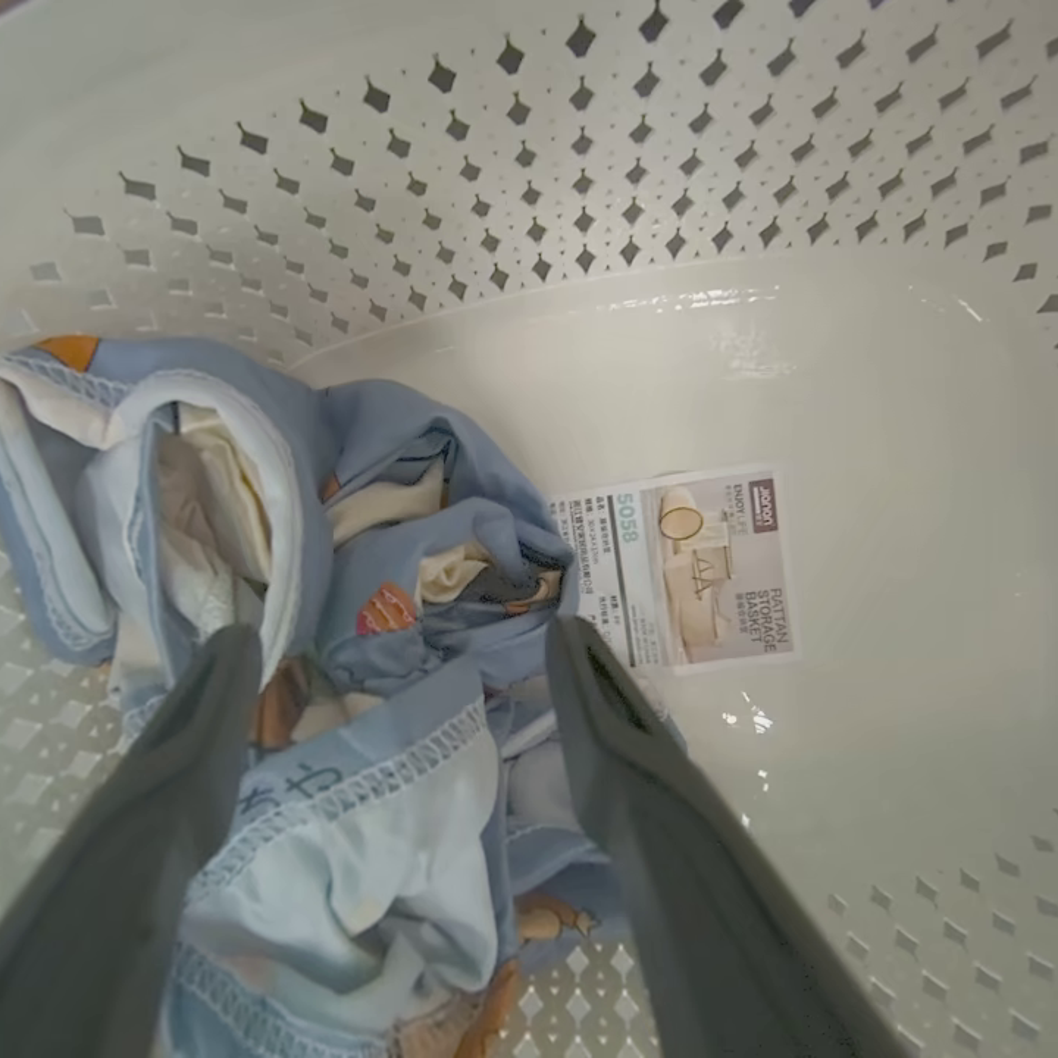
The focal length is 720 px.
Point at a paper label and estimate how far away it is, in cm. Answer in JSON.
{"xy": [679, 538], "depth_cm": 20.5}
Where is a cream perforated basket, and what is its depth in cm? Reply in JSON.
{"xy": [1051, 497], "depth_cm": 17.7}
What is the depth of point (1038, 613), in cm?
18.1
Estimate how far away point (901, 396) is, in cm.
19.0
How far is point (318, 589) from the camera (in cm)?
14.9
